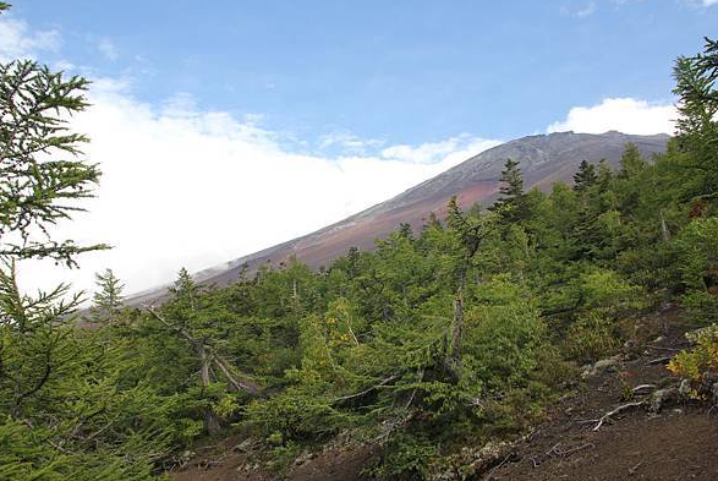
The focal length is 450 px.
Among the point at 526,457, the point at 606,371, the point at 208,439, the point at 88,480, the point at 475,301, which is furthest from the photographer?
the point at 208,439

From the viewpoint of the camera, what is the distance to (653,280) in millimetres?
20918

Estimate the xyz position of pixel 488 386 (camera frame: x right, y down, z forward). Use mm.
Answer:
(4009, 4507, 13876)

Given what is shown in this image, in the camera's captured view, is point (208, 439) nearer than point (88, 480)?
No

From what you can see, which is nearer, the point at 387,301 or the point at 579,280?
the point at 579,280

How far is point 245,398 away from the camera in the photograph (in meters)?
28.7

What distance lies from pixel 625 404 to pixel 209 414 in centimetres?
2316

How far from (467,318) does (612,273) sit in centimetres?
693

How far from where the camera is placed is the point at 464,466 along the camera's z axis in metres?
11.3

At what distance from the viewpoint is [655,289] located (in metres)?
20.8

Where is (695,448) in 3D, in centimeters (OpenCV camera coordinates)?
(589, 365, 786)

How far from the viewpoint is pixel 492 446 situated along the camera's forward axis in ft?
38.5

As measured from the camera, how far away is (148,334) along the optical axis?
23.8 meters

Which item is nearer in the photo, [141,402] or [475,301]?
[141,402]

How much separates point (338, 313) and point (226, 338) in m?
9.40

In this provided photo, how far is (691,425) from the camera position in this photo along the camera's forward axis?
8.64 m

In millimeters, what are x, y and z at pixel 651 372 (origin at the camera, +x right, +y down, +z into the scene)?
(7967, 3605, 12222)

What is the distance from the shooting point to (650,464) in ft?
26.5

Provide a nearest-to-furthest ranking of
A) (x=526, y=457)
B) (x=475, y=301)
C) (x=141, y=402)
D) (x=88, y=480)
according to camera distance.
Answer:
(x=88, y=480)
(x=141, y=402)
(x=526, y=457)
(x=475, y=301)

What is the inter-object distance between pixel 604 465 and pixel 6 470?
947cm

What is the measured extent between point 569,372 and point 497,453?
3.94 meters

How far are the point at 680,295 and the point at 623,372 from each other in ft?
21.9

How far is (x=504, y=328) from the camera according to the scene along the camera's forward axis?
14087 millimetres
